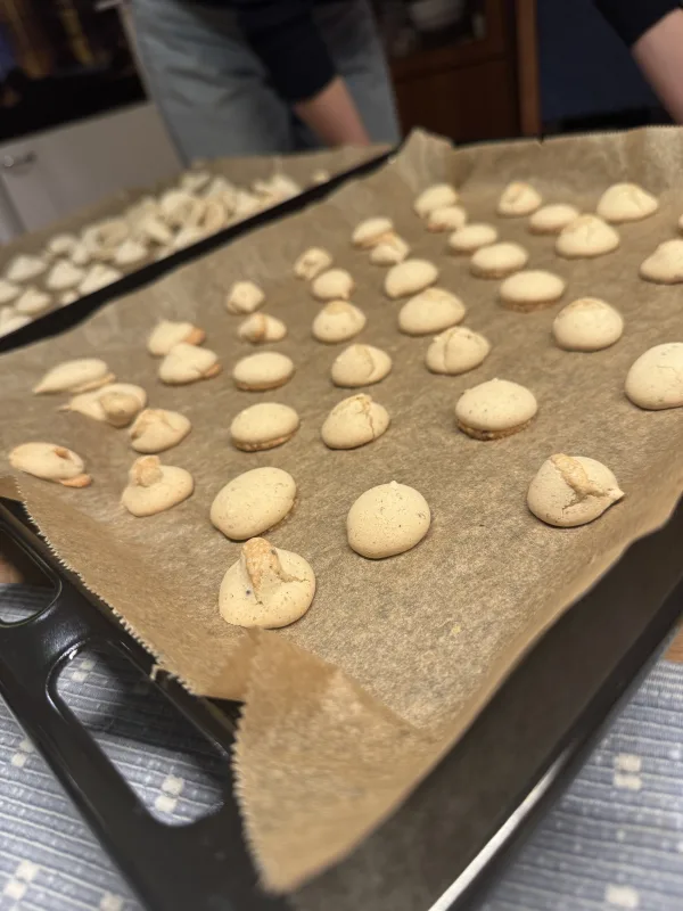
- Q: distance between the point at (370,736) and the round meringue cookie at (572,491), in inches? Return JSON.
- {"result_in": 5.0}
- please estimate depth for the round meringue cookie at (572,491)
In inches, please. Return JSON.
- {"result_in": 15.2}
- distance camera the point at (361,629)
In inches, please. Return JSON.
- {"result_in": 14.9}
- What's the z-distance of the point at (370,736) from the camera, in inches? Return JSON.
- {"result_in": 12.4}
